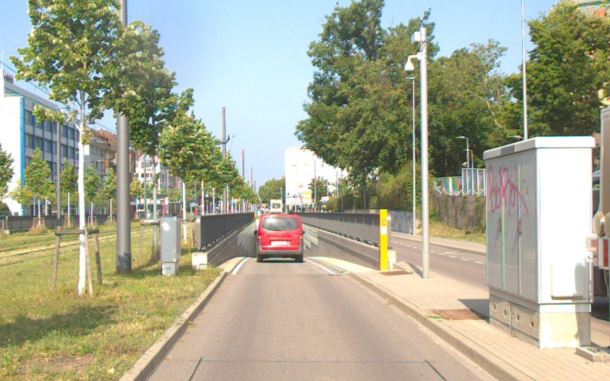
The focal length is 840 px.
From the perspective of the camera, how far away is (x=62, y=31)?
1447 cm

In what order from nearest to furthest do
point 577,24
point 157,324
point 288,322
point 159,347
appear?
1. point 159,347
2. point 157,324
3. point 288,322
4. point 577,24

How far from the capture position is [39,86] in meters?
15.3

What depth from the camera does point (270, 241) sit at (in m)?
32.7

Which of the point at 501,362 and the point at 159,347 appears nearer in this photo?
the point at 501,362

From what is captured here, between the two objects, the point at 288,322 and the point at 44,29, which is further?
the point at 44,29

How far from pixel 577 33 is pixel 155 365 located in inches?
2606

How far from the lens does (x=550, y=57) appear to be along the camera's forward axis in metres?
64.2

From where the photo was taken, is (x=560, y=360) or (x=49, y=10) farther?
(x=49, y=10)

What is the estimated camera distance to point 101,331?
10.2 meters

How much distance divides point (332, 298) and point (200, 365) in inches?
301

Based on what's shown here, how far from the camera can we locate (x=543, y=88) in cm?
6441

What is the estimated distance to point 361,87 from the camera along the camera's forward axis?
8013 cm

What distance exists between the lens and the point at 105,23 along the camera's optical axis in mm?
15235

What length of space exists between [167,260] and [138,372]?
13.0m

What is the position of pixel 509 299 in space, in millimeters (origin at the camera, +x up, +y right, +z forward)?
(-1260, 2478, 10171)

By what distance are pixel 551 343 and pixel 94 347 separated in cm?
484

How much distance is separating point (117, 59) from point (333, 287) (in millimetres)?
7028

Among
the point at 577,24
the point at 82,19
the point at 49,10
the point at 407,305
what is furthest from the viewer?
the point at 577,24

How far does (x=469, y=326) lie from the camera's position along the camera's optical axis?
35.8 ft

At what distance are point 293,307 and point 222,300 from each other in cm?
174

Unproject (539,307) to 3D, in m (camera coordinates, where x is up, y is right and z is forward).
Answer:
(-1.21, 2.53, 9.08)

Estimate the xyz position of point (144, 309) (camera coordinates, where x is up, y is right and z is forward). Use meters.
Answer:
(-1.70, -2.42, 12.68)
